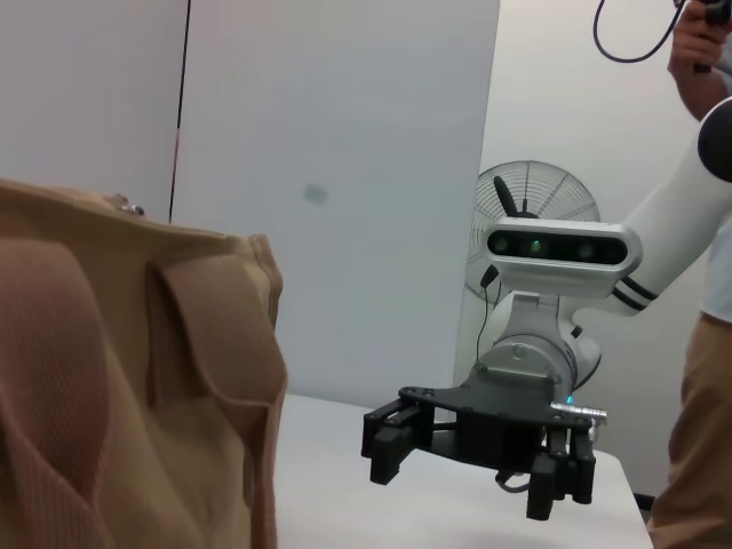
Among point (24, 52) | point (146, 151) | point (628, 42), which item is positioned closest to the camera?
point (24, 52)

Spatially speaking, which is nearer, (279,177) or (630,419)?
(279,177)

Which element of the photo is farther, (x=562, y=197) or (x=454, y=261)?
(x=562, y=197)

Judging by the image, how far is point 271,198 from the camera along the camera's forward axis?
0.942 meters

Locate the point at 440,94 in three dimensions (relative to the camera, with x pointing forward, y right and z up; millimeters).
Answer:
(889, 105, 233)

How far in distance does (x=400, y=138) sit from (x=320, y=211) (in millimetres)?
142

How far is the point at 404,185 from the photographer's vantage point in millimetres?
909

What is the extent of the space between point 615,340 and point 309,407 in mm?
1409

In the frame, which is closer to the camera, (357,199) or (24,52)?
(24,52)

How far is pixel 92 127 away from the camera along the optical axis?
791 mm

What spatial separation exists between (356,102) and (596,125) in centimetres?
123.4

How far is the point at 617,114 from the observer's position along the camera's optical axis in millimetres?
1927

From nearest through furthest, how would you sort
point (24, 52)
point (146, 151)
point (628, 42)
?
point (24, 52) < point (146, 151) < point (628, 42)

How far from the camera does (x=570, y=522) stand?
62.6 cm

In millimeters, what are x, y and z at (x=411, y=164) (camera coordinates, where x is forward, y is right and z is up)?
(904, 69, 148)

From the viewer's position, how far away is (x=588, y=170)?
1.949 m

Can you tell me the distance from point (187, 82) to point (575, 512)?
0.713 m

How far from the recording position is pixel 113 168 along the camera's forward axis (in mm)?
836

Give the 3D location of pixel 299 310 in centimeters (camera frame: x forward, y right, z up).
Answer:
(94.8, -8.1, -4.5)

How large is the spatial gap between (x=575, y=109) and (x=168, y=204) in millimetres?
1356

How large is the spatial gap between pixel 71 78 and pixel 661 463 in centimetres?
192.8

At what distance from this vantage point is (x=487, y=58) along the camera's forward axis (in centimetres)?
87.5

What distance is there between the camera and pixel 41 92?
2.340 ft
